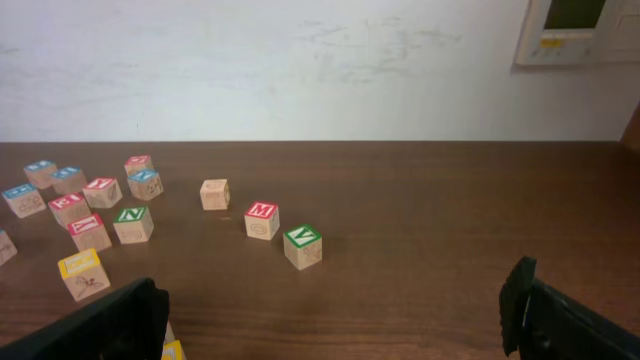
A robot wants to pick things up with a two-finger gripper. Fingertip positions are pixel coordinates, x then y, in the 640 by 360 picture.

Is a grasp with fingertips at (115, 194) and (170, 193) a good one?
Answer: No

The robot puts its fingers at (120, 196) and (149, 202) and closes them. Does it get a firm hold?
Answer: No

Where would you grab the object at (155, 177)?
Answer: [[124, 195], [169, 184]]

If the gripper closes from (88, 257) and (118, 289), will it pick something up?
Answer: Yes

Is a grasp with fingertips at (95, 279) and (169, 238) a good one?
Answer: No

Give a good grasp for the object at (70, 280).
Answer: [[55, 294], [116, 266]]

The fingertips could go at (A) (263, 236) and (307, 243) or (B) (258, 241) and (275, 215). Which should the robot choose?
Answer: B

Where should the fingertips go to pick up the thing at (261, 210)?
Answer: [[243, 223], [284, 230]]

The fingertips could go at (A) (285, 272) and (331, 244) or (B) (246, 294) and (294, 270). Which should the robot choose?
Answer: A

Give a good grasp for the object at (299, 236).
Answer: [[273, 255], [331, 249]]

